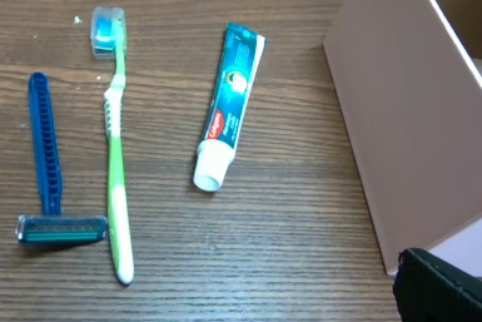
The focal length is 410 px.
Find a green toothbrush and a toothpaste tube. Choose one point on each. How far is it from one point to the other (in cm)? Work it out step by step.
Green toothbrush: pixel (110, 45), depth: about 27.9 cm
Toothpaste tube: pixel (243, 48), depth: about 29.3 cm
Offset in the image plane: about 9.3 cm
Depth offset = 29.3 - 27.9 = 1.4 cm
Distance = sqrt(offset in the image plane^2 + depth offset^2) = sqrt(9.3^2 + 1.4^2) = 9.4 cm
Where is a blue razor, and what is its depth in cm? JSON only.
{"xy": [43, 229], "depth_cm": 18.6}
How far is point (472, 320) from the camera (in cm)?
7.0
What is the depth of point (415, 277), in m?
0.087
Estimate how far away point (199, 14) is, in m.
0.328
